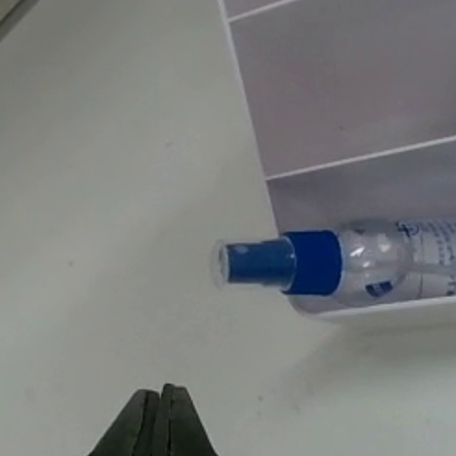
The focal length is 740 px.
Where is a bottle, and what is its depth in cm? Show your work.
Position in the image: (364, 262)
Edges: (383, 219), (392, 300)
Size in pixels = sqrt((392 - 383)^2 + (300 - 219)^2) = 81 px
Real size: about 2.8 cm
Depth = focal length * real size / size in pixels = 740 * 2.8 / 81 = 25.6 cm
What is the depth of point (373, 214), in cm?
26.3
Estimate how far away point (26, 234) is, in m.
0.437
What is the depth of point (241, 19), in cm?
24.3
